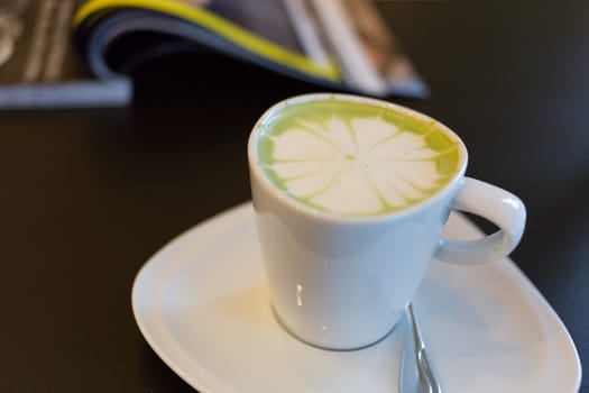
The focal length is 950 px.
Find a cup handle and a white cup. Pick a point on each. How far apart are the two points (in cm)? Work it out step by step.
Cup handle: pixel (491, 212), depth ≈ 37.7 cm
White cup: pixel (365, 249), depth ≈ 36.2 cm
Gap in the image plane ≈ 5.3 cm
Depth gap = 37.7 − 36.2 = 1.5 cm
Total distance = √(gap in the image plane² + depth gap²) = √(5.3² + 1.5²) = 5.5 cm
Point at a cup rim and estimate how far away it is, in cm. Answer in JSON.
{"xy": [336, 216], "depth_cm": 35.4}
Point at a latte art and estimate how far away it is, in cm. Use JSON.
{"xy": [355, 157], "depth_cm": 39.2}
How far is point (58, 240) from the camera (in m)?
0.467
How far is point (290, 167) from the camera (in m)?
0.384
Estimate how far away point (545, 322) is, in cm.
40.8
